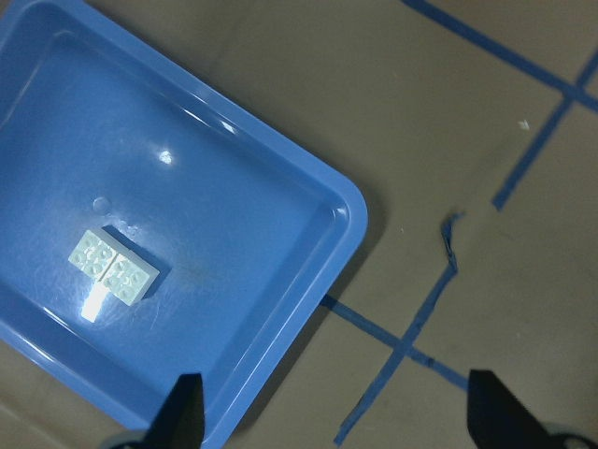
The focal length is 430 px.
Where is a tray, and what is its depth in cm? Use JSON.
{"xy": [234, 187], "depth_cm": 35.8}
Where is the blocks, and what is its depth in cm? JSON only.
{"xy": [115, 267], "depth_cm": 35.3}
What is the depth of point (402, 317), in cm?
35.1
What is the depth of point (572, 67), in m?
0.328
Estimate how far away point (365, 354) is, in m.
0.356
